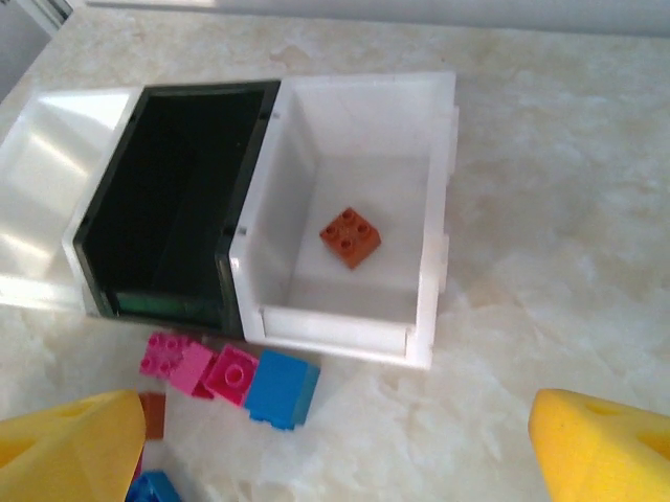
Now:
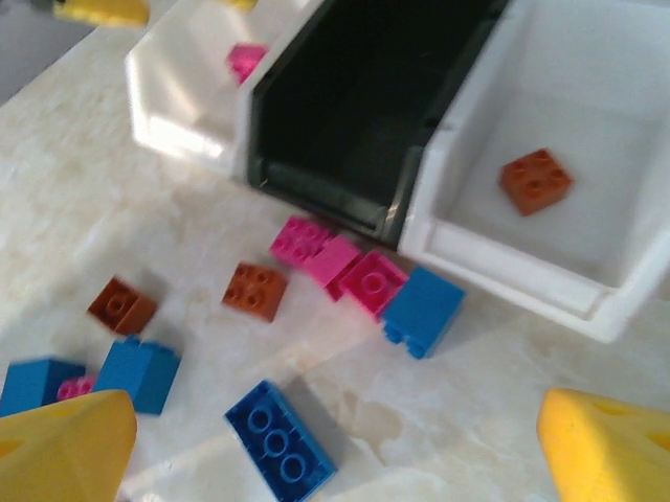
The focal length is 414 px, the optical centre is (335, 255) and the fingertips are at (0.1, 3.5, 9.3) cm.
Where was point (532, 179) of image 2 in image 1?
[344, 239]
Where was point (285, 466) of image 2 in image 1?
out of view
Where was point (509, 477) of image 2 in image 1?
out of view
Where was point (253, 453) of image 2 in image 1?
out of view
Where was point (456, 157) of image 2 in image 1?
[264, 247]
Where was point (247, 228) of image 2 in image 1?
[121, 353]
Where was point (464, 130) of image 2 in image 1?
[260, 225]
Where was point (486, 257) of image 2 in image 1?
[315, 327]
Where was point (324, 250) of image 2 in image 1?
[183, 359]
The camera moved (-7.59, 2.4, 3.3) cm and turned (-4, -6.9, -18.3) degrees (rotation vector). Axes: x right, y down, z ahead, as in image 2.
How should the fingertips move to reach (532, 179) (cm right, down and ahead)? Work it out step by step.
Match in image 1: (344, 239)
Lens distortion: small
Without the rotation = (344, 239) rotated by (4, 6.9, 18.3) degrees = (403, 222)
Shift in x = 403 - 532 = -129 px
Pixels from centre = 403 - 335 = 68 px
Depth = (focal length · move right - pixels from centre · move ahead) / shift = (414 · (-7.59) - 68 · 3.3) / (-129) = (-3142.26 - 224.4) / (-129) = -3366.66 / (-129) = 26.1 cm
Right of the camera = (x - centre x) · depth / focal length = (532 - 335) · 26.1 / 414 = 12.4 cm
Down from the camera = (y - centre y) · depth / focal length = (179 - 255) · 26.1 / 414 = -4.8 cm
From the fingertips = (right, down, depth) - fingertips = (12.4, -4.8, 26.1) - (0.1, 3.5, 9.3) = (12.3, -8.3, 16.8) cm
If I closed now, would that point be between the fingertips? no
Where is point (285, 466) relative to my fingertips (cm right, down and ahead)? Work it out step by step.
Match in image 1: out of view, so can't triangulate
Depth ≈ 22.2 cm
Right of the camera ≈ -2.7 cm
Down from the camera ≈ 11.5 cm
From the fingertips = (right, down, depth) - fingertips = (-2.7, 11.5, 22.2) - (0.1, 3.5, 9.3) = (-2.8, 8.0, 12.9) cm
If I closed now, would that point be between the fingertips? no
